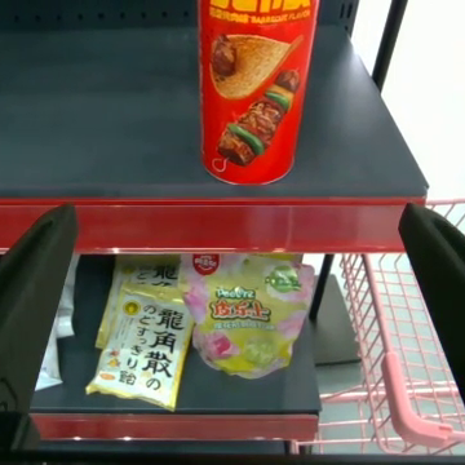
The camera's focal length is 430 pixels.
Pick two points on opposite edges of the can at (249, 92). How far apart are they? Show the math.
Real size ≈ 6.0 cm
Endpoints: (200, 92), (304, 92)
Apparent size = 304 - 200 = 104 px
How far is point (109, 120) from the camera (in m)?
0.35
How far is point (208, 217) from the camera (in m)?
0.29
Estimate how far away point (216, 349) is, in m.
0.59
